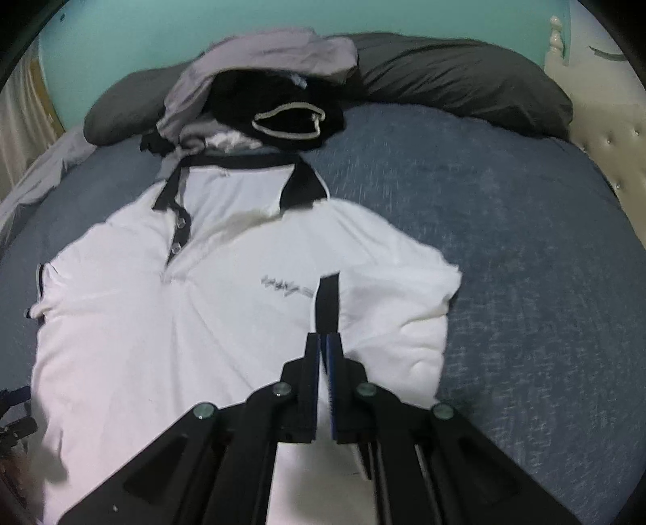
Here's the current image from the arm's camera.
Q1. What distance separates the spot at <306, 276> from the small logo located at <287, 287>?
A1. 1.9 cm

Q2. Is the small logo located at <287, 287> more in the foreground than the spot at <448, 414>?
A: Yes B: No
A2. B

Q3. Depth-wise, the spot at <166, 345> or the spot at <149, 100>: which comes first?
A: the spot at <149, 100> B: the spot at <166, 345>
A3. B

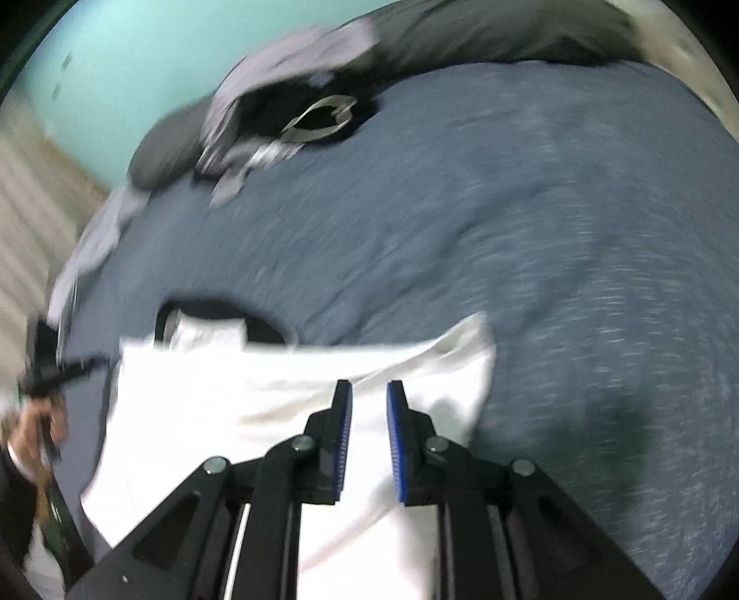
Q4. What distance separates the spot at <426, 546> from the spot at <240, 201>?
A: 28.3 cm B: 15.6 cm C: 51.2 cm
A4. C

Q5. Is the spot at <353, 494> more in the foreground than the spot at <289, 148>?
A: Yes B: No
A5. A

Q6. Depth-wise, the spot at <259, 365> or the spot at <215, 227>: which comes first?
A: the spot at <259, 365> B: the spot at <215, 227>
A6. A

